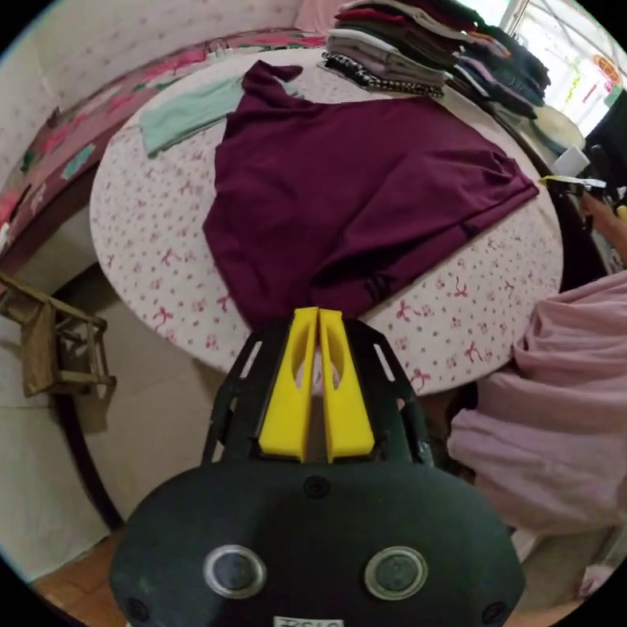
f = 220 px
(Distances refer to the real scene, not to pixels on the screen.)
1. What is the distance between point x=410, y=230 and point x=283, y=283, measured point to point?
17.0 cm
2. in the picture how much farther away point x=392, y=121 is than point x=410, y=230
9.0 cm
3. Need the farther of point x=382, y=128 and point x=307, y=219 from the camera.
point x=382, y=128
